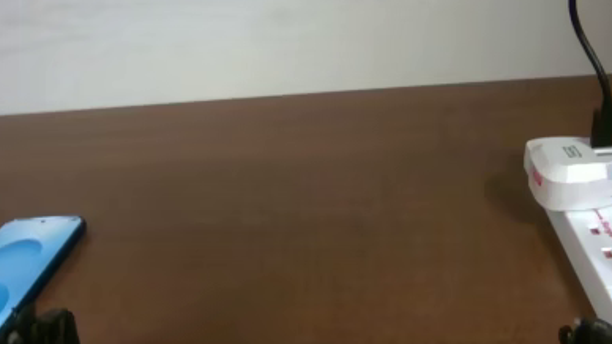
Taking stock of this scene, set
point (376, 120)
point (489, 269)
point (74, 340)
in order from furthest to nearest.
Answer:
point (376, 120) → point (489, 269) → point (74, 340)

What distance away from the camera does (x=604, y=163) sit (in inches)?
13.05

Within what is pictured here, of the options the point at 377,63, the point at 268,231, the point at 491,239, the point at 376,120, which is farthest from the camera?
the point at 377,63

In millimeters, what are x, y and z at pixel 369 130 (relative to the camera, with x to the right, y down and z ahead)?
(67, -44, 534)

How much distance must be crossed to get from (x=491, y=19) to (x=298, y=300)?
0.411m

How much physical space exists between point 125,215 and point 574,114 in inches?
17.69

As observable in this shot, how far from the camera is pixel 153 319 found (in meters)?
0.341

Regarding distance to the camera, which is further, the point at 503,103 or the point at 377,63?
the point at 377,63

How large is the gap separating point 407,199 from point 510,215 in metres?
0.081

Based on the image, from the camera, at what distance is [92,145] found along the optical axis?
57.2 cm

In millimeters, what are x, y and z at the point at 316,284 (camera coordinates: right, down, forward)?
(7, 76, 351)

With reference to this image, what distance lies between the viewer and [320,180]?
46.3 cm

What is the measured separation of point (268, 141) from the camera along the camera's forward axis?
537 mm

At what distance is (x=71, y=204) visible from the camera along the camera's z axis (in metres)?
0.474

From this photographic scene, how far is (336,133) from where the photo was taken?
0.535 metres

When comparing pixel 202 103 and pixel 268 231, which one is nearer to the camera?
pixel 268 231

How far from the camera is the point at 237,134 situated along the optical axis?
55.6cm

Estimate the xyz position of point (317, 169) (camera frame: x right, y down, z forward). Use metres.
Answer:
(0.011, -0.003, 0.479)

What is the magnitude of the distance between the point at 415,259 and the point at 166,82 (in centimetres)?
41.5

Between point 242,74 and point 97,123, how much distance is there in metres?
0.184

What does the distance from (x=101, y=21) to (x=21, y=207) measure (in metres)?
0.246

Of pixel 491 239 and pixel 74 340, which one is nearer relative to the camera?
pixel 74 340

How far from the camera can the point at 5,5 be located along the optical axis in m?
0.605
